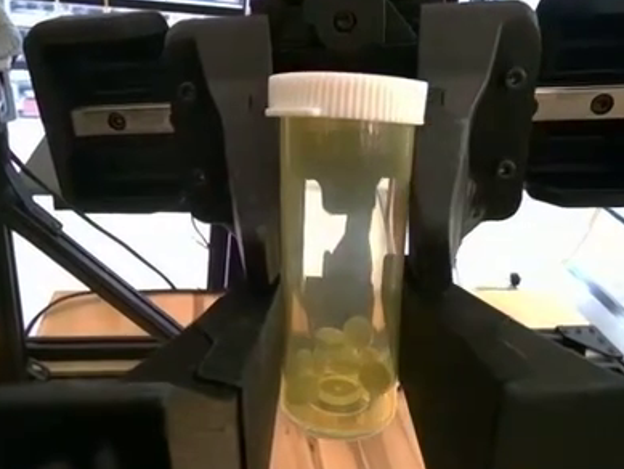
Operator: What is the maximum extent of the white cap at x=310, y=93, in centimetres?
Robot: 2.7 centimetres
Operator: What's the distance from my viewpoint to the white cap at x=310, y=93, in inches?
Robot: 3.4 inches
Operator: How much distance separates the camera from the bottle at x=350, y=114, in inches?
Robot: 3.3 inches
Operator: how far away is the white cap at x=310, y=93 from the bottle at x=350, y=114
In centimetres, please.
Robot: 0.7 centimetres
